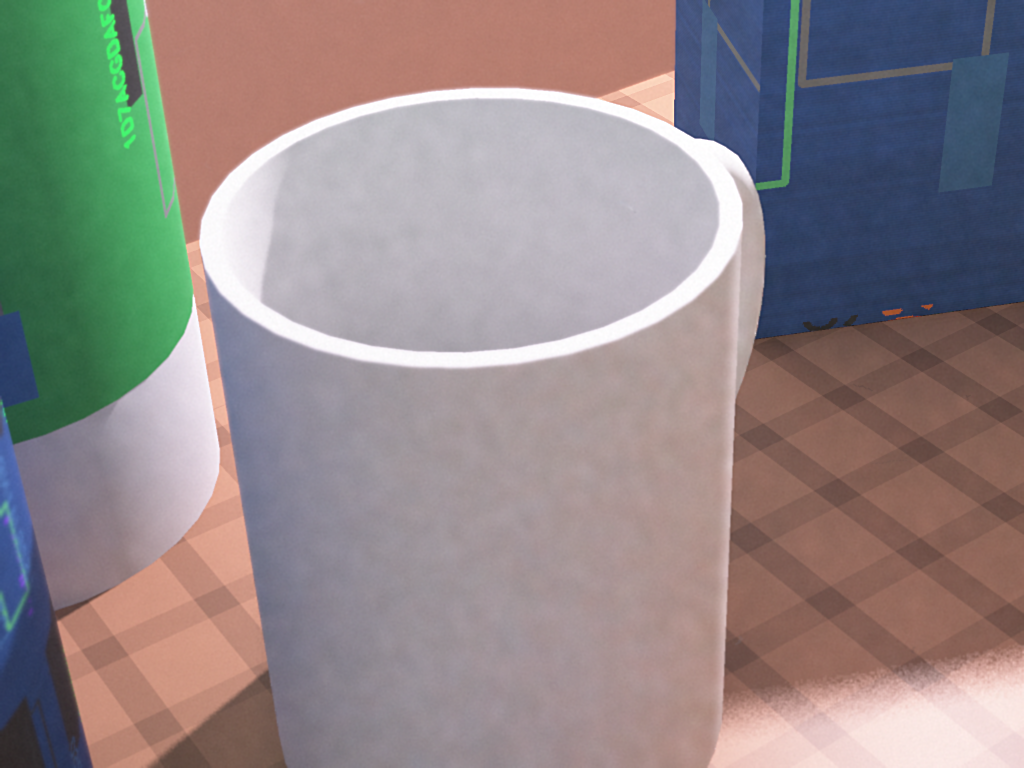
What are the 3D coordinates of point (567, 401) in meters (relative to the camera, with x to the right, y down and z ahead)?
(0.007, 0.002, 0.240)

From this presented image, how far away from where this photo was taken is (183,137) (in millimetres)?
2389

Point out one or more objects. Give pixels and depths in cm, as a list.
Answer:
- mug [489,477]: 24.5 cm

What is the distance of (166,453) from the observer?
0.352 meters

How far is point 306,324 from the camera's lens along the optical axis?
30.3cm

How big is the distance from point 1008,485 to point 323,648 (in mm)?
159

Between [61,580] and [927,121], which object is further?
[927,121]

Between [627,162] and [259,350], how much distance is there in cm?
7.5

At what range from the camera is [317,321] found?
30.5cm

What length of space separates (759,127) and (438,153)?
0.103 metres

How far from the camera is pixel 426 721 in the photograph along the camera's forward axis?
0.897ft

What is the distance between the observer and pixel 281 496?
26.2 cm

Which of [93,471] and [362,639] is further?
[93,471]

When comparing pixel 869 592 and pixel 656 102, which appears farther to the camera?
pixel 656 102

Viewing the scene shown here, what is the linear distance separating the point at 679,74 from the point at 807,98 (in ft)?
0.221

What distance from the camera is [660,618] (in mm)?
273

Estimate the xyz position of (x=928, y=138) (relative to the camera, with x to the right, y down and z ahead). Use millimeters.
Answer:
(89, -52, 389)

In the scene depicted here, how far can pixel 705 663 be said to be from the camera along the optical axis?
0.959 ft
